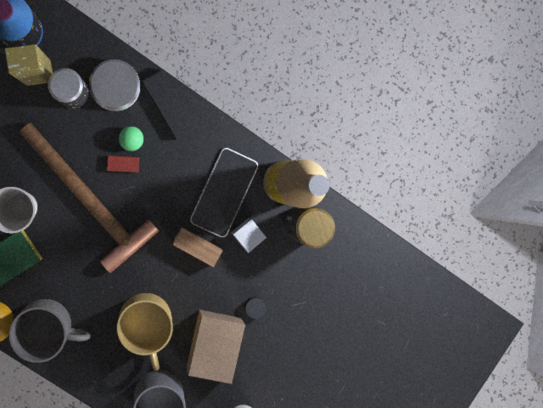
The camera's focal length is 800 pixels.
Prompt: I need the actual distance from the cup at [12, 209] to the block at [123, 164], not the on-screen one. Give it in feet.
Response: 0.7 ft

Prompt: Tell me how far into the scene the mug at [42, 331] sits, measured from the camera. Give it in feet.
Response: 4.5 ft

Prompt: Report the depth value at the cup at [12, 209]. Give it in feet.
Response: 4.5 ft

